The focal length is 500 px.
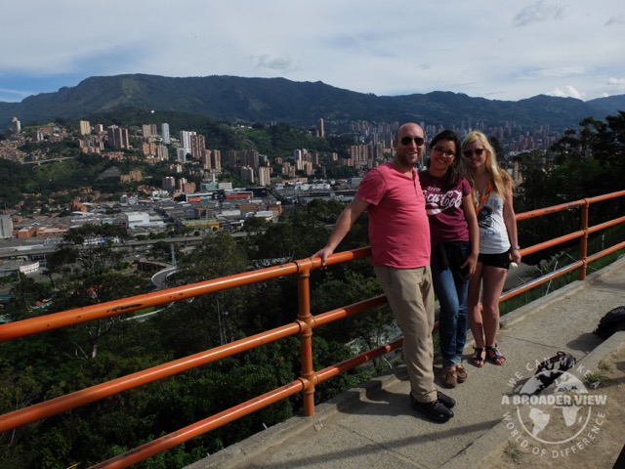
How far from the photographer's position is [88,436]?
980 cm

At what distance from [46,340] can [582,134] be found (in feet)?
110

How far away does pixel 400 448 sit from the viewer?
2.26m

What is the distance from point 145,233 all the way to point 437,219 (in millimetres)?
67797

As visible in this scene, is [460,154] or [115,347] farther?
[115,347]

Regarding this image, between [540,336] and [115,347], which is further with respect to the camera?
[115,347]

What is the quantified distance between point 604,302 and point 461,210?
8.16ft

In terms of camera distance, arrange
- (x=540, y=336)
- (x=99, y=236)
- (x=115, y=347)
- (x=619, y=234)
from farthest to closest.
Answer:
1. (x=99, y=236)
2. (x=115, y=347)
3. (x=619, y=234)
4. (x=540, y=336)

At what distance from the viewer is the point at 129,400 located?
12727mm

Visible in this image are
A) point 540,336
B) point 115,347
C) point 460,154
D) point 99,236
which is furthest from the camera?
point 99,236

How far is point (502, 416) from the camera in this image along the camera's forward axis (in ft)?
8.23

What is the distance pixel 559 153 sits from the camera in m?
38.0

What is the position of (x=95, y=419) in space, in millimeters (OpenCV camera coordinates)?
(-5251, 4473, 12016)

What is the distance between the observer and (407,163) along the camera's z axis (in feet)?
7.77

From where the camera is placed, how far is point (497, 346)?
3.41 metres

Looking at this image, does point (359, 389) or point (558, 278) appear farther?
point (558, 278)

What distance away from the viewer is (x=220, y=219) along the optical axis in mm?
78125

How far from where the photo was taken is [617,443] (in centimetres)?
226

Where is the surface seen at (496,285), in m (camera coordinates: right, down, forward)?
(1.10, 0.31, 2.98)

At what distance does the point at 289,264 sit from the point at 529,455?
134 centimetres

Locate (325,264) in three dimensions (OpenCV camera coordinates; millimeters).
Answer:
(62, 140, 2340)

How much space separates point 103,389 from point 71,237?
116 feet

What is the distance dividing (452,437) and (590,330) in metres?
1.97
